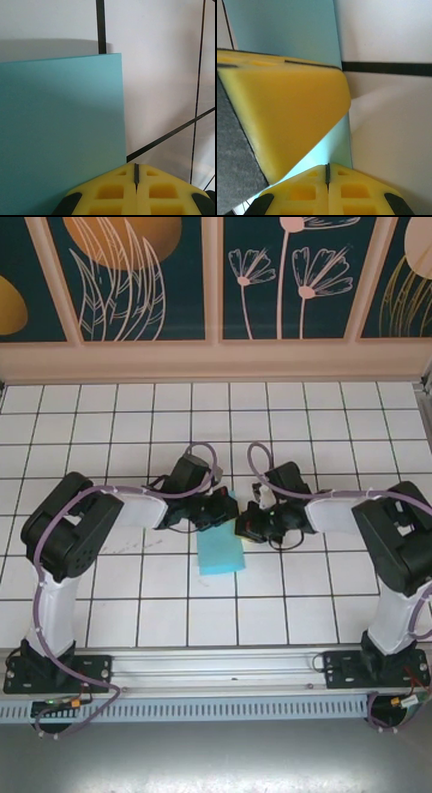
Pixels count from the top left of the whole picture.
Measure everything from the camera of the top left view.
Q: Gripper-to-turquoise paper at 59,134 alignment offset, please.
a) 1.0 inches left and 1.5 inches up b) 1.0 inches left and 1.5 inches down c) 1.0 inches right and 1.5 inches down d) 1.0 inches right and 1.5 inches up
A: a)
